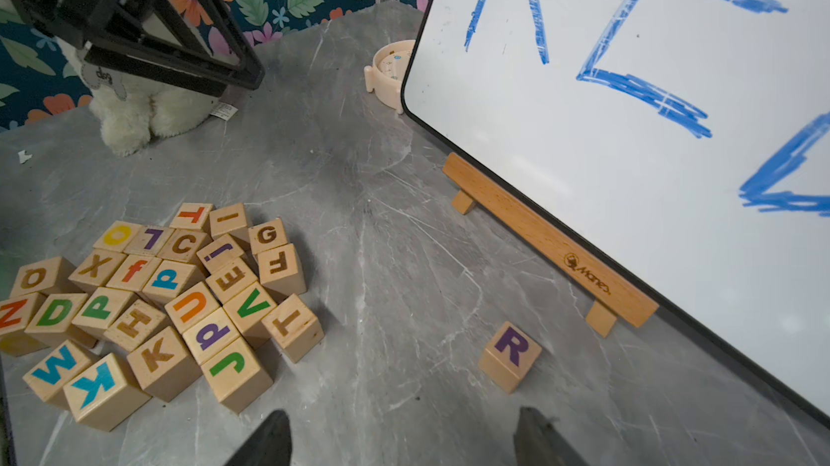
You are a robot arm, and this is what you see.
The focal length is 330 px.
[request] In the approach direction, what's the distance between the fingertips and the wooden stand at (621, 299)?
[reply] 12.1 centimeters
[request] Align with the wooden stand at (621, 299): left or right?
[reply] right
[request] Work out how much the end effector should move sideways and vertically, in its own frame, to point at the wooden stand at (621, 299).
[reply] right by 15.1 centimeters and down by 4.6 centimeters
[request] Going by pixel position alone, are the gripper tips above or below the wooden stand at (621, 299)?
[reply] below
